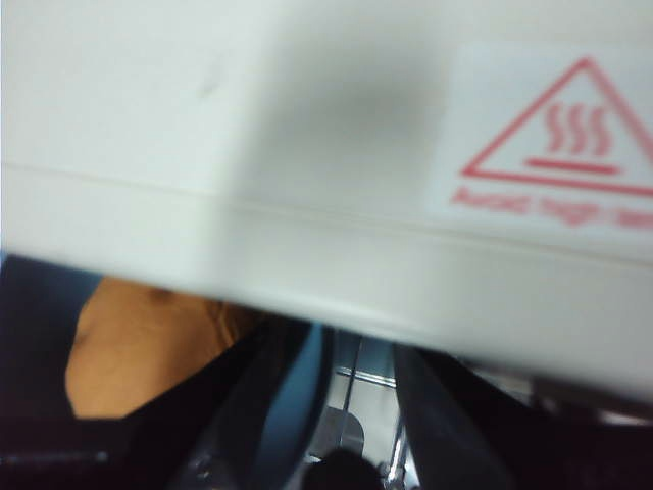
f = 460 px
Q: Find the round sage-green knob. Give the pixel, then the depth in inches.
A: No round sage-green knob in view.
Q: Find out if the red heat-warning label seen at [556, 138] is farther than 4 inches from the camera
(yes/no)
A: No.
